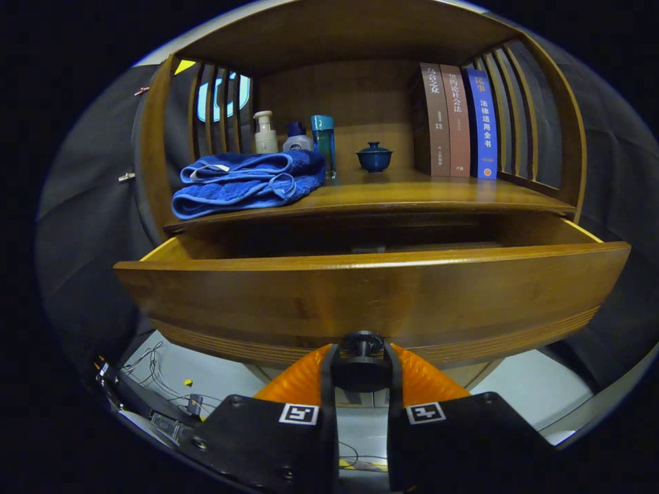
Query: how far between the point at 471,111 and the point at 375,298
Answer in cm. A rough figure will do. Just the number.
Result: 39
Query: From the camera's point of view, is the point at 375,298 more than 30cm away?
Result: No
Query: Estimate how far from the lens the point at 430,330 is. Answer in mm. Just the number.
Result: 129
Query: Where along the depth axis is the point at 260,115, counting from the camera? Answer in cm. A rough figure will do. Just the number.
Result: 36
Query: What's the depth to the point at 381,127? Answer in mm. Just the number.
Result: 442
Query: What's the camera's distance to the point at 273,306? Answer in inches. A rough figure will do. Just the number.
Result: 5
